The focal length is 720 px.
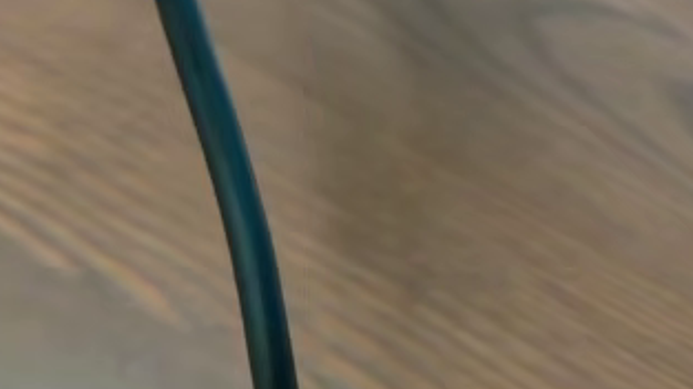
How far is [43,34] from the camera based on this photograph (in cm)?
38.0

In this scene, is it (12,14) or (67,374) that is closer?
(67,374)

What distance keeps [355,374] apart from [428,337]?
1.72 inches

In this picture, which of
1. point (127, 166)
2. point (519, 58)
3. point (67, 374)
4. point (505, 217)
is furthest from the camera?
point (519, 58)

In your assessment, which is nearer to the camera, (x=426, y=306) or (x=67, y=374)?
(x=67, y=374)

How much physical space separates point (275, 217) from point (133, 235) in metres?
0.073

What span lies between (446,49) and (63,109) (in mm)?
214

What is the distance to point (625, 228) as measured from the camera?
0.414 meters

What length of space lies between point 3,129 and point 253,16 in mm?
147

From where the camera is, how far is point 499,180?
16.04 inches

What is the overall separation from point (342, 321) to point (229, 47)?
16.1cm

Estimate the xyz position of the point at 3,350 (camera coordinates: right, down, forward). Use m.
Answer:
(-0.167, 0.076, 0.335)

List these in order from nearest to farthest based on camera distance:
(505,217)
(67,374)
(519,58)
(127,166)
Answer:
1. (67,374)
2. (127,166)
3. (505,217)
4. (519,58)

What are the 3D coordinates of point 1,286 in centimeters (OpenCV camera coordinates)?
(-17.0, 4.5, 34.3)

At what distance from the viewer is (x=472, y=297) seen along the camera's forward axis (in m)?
0.387

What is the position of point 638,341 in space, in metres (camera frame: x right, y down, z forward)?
(0.160, 0.081, 0.398)

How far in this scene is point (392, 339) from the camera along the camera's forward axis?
0.373m

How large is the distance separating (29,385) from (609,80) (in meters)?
0.362

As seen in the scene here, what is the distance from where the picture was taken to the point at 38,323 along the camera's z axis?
0.341m

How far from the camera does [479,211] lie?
40.0cm

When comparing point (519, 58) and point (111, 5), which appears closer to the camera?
point (111, 5)

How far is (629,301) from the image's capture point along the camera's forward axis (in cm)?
40.3

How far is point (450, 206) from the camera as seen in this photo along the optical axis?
1.305 ft
